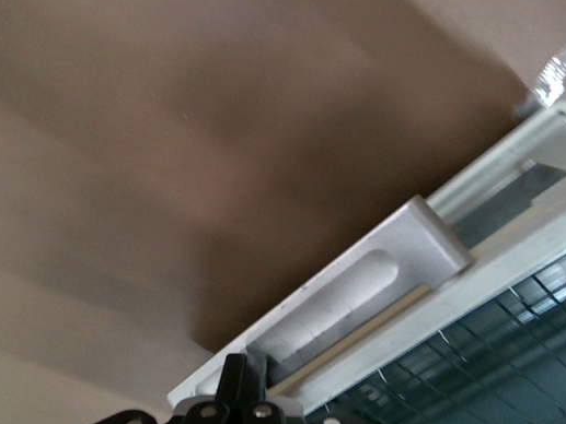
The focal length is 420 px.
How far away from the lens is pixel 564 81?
0.271 meters

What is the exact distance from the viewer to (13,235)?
0.290 metres

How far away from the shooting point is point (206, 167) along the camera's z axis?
27.7 cm

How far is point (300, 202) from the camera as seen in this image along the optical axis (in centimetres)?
30.1

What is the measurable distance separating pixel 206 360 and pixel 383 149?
0.249 metres

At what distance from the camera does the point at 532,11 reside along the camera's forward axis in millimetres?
246

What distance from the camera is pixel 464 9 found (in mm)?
241

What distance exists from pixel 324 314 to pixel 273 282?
0.479 feet

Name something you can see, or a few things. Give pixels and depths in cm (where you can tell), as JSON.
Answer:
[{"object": "wire rack", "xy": [515, 344]}, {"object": "silver bar handle", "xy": [362, 290], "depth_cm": 18.9}]

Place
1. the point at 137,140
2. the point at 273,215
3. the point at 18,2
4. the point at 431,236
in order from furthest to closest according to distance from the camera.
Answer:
the point at 273,215 > the point at 137,140 > the point at 18,2 > the point at 431,236

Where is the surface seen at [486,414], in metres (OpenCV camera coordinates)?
(0.117, 0.117, 0.238)

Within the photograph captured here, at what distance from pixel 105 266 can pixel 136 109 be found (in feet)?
0.418

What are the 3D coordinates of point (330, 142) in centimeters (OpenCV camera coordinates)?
(3.0, -4.5, 27.7)

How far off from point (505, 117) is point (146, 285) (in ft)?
0.936

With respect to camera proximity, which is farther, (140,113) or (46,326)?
(46,326)

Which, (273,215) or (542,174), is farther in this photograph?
(273,215)

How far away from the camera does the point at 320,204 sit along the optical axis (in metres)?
0.303

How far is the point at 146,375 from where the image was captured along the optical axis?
390mm
